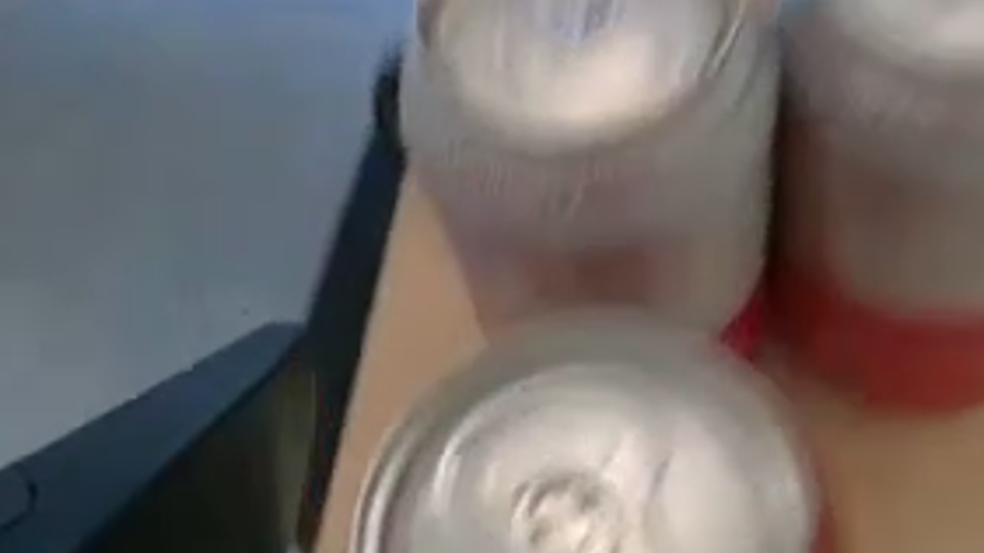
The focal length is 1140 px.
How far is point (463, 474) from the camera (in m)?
0.138
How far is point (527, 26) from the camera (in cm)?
18.1
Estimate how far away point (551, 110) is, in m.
0.172
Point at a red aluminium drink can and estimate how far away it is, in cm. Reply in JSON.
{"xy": [593, 551], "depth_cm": 13.2}
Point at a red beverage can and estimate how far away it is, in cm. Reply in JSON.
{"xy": [586, 92], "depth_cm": 17.2}
